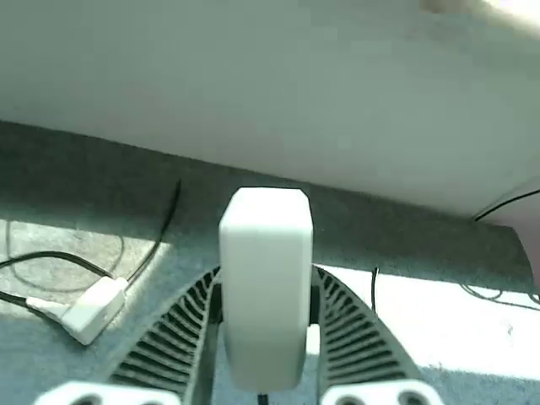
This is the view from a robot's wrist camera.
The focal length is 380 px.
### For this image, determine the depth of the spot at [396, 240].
From where the picture was taken, the spot at [396, 240] is about 477 mm away.

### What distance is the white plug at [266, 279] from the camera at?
The distance between the lens and the white plug at [266, 279] is 102 mm.

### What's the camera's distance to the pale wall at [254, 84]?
From where the picture was taken, the pale wall at [254, 84] is about 359 mm away.

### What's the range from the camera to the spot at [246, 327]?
The estimated depth of the spot at [246, 327] from the camera is 107 mm.

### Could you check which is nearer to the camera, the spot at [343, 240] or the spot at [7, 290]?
Comparing the spot at [343, 240] and the spot at [7, 290], the smaller distance from the camera belongs to the spot at [7, 290].

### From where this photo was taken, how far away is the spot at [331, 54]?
The camera depth at the spot at [331, 54] is 322 mm.

